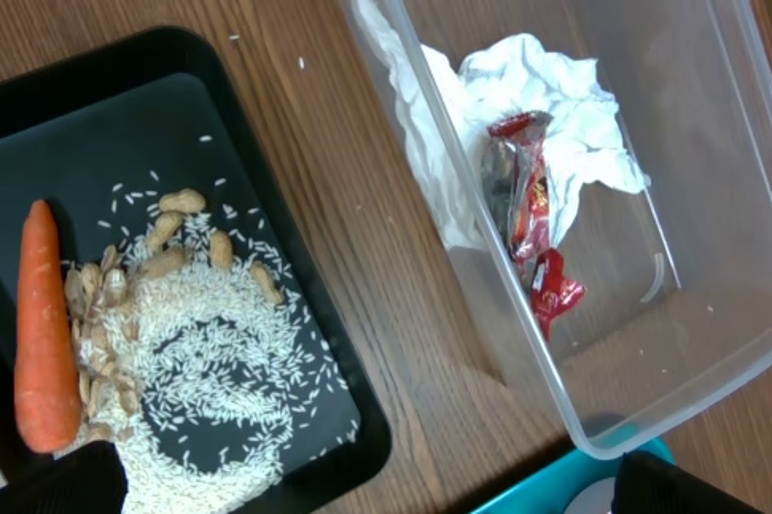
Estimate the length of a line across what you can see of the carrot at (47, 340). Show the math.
Actual size ≈ 13.1 cm
Edge pixels: (47, 209), (47, 452)
Size in pixels = 452 - 209 = 243 px
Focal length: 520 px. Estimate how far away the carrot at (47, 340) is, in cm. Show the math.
Distance = focal length * actual size / size in pixels = 520 * 13.1 / 243 = 28.0 cm
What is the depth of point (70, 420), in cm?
27.7
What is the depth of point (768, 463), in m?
0.425
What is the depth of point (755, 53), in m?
0.282
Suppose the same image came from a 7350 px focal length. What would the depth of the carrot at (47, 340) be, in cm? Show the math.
Distance = focal length * actual size / size in pixels = 7350 * 13.1 / 243 = 396.2 cm
